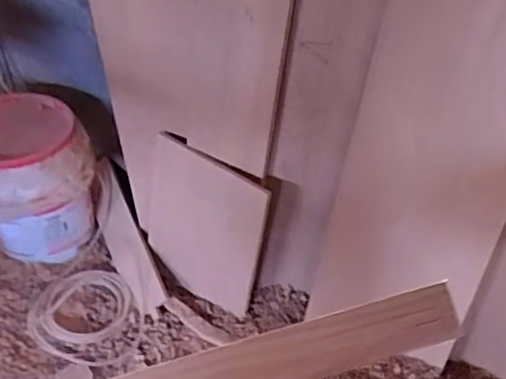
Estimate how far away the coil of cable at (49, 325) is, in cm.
158.0
